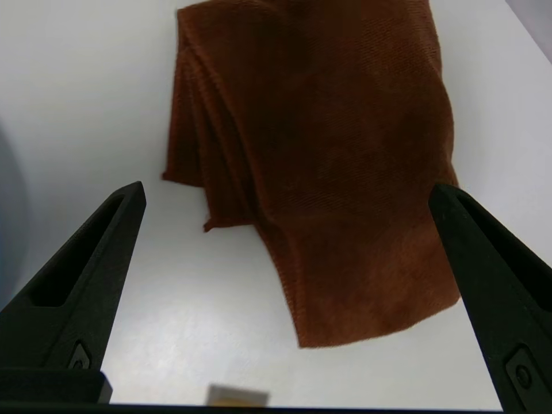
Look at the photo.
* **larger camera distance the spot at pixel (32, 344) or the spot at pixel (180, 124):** The spot at pixel (180, 124)
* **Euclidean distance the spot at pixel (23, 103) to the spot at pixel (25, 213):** 5.7 cm
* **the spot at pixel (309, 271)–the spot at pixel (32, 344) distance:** 15.5 cm
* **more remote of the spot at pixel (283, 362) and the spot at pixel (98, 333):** The spot at pixel (283, 362)
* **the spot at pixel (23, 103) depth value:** 18.7 cm
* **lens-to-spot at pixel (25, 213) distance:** 18.9 cm
